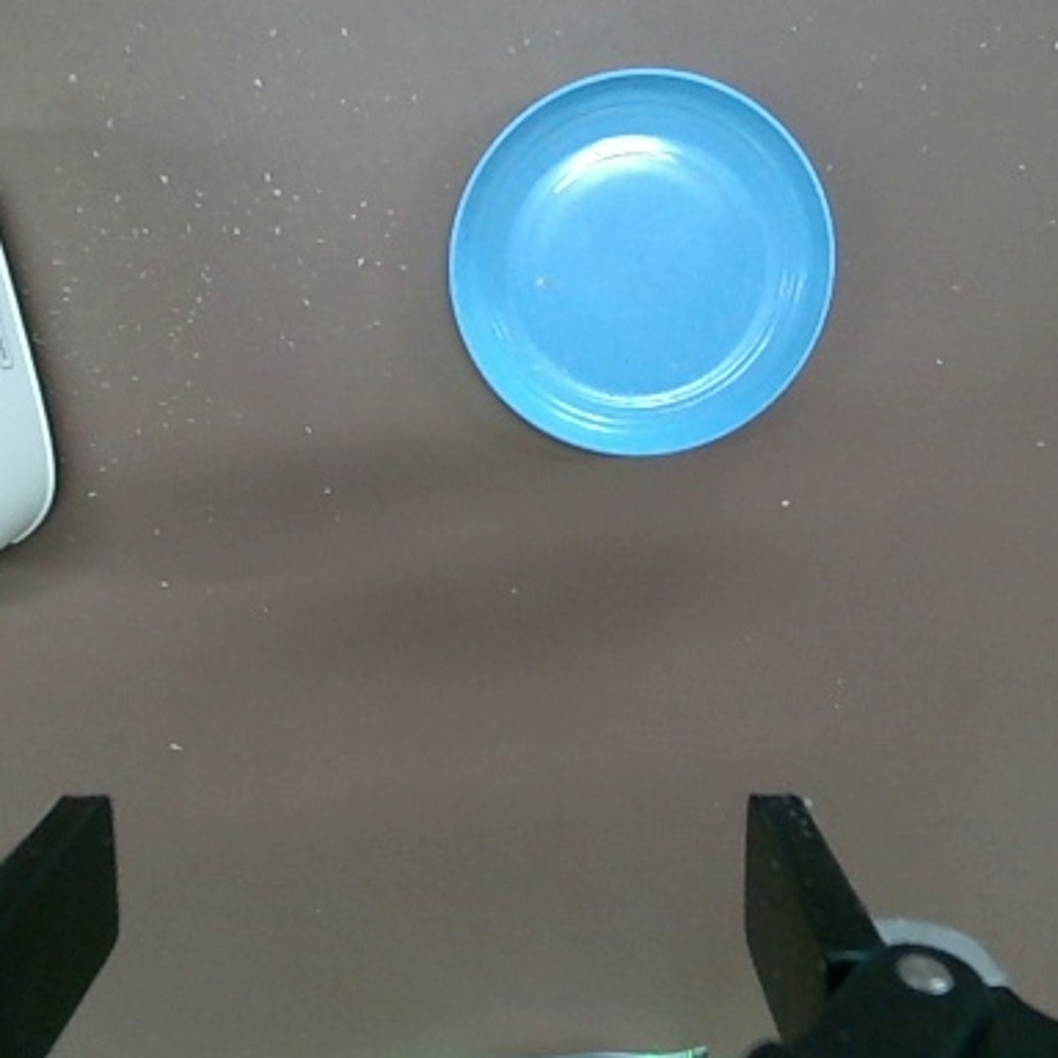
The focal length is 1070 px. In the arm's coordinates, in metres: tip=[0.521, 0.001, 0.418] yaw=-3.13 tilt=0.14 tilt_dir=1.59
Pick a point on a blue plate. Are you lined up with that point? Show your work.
Blue plate: at (643, 243)
Going straight down, the gripper lands at: (480, 359)
Gap right in the picture ~ 0.087 m
Gap up in the picture ~ 0.056 m
Picture right, in the arm's axes = (cos(yaw), sin(yaw)) = (cos(-3.13), sin(-3.13)) = (-1.000, -0.012)
Picture up, in the arm's axes = (-sin(yaw), cos(yaw)) = (0.012, -1.000)
Move = gap right * picture right + gap up * picture up = 0.087 * (-1.000, -0.012) + 0.056 * (0.012, -1.000) = (-0.086, -0.057) m
Goal = tip + move = (0.521, 0.001) + (-0.086, -0.057) = (0.435, -0.056) m
Length of the move = sqrt((-0.086)**2 + (-0.057)**2) = 0.103 m
Lined up (within 0.02 m)? 0.103 >= 0.02, so no
